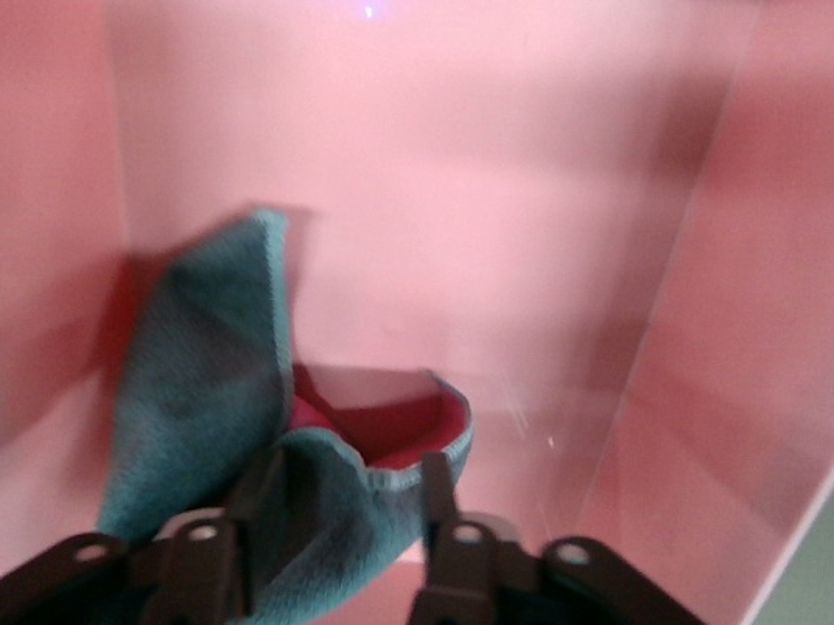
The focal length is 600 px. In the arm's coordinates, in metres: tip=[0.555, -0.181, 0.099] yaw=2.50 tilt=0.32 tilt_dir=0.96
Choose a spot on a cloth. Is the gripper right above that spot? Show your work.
Cloth: pixel (203, 358)
Spot straight below the gripper: (355, 465)
Error right in the picture ≈ -0.056 m
Error up in the picture ≈ 0.005 m
Picture right, in the arm's axes = (cos(yaw), sin(yaw)) = (cos(2.50), sin(2.50)) = (-0.801, 0.598)
Picture up, in the arm's axes = (-sin(yaw), cos(yaw)) = (-0.598, -0.801)
Move = error right × picture right + error up × picture up = -0.056 × (-0.801, 0.598) + 0.005 × (-0.598, -0.801) = (0.042, -0.037) m
New position = tip + move = (0.555, -0.181) + (0.042, -0.037) = (0.597, -0.218) m
Length of the move = √(0.042² + (-0.037)²) = 0.056 m
Lined up (within 0.02 m)? 0.056 ≥ 0.02, so no
